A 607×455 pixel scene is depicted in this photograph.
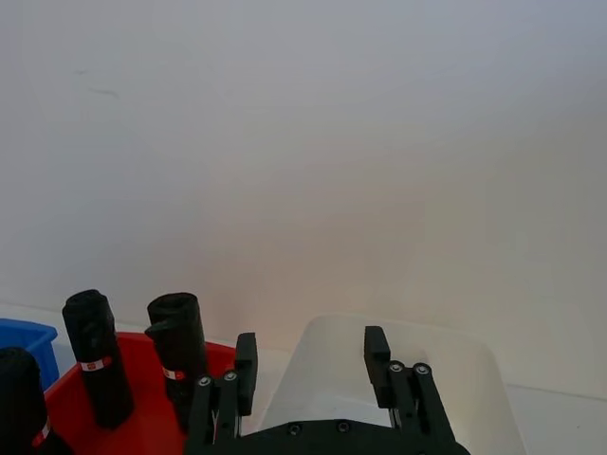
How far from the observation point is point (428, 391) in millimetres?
131

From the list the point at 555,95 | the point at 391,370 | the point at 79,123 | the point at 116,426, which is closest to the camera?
the point at 391,370

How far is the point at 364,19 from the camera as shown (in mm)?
358

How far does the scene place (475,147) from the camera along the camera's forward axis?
14.89 inches

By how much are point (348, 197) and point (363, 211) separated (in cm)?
2.4

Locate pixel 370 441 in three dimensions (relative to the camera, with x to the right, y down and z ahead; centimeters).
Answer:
(1.9, 6.1, 10.6)

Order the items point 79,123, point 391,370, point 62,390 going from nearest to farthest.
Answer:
point 391,370 < point 62,390 < point 79,123

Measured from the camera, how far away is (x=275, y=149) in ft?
1.409

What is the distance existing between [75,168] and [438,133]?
18.27 inches

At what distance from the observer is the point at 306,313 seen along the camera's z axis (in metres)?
0.507

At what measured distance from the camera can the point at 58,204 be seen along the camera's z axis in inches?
20.98

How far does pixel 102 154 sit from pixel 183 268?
185 millimetres

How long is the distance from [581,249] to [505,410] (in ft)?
0.652

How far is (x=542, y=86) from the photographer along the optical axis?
0.344 metres

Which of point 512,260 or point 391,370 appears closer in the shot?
point 391,370

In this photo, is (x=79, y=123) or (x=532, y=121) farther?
(x=79, y=123)

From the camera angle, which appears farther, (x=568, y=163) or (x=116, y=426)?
(x=116, y=426)

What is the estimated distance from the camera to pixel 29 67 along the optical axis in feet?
1.516

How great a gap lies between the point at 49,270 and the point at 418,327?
0.560 metres

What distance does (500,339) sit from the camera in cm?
45.6

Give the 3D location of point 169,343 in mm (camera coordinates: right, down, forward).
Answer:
(-124, 108, 347)

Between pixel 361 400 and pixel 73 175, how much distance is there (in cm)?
47.8

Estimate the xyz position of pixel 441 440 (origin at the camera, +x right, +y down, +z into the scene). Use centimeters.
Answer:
(4.3, 6.6, 11.4)
